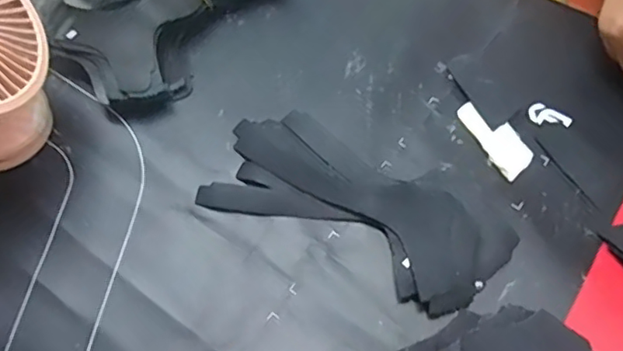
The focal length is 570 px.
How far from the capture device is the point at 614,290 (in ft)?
1.241

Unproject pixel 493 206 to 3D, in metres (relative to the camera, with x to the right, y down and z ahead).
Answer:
(0.131, 0.023, 0.408)

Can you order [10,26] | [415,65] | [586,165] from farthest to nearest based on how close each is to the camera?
[415,65] → [586,165] → [10,26]

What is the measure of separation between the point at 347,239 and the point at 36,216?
22.2 cm

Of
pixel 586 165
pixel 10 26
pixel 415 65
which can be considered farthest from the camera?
pixel 415 65

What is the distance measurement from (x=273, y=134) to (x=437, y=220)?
0.451ft

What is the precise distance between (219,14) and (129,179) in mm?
169

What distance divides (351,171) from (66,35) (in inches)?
9.87

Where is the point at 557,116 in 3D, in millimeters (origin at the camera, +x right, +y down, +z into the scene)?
(193, -46, 448)

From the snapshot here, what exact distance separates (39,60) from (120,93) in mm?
64

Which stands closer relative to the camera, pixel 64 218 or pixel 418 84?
pixel 64 218

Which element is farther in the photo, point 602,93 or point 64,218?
point 602,93

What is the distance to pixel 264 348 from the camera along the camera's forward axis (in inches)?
14.40

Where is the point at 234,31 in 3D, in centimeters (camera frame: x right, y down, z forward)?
(-6.7, -12.5, 49.4)

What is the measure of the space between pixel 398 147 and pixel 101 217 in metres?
0.226

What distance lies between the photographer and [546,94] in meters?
0.456

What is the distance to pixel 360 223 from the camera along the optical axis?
1.323ft

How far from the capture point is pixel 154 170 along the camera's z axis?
1.396ft

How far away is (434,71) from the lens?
1.538 ft

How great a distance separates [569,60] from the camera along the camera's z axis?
47.2 cm

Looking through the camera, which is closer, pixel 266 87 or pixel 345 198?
pixel 345 198

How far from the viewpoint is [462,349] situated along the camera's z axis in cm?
35.6

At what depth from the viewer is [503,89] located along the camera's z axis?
456 mm
